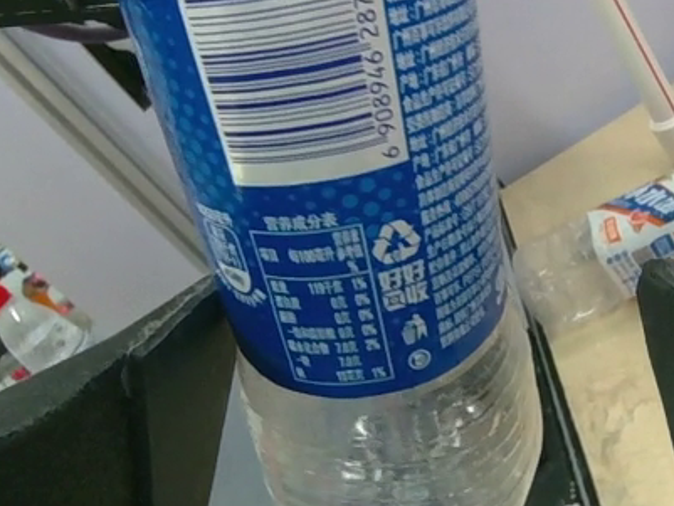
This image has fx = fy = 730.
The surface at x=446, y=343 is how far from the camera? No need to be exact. Its depth is about 12cm.
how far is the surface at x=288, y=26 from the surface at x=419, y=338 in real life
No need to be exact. I get 5cm.
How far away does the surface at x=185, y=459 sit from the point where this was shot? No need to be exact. The depth is 12cm.
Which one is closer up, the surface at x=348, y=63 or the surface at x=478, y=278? The surface at x=348, y=63 is closer to the camera.
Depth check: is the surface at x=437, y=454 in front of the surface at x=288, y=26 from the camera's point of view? no
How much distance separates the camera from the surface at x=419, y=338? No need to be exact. I'd say 12cm.
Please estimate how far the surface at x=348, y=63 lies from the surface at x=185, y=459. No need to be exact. ~7cm
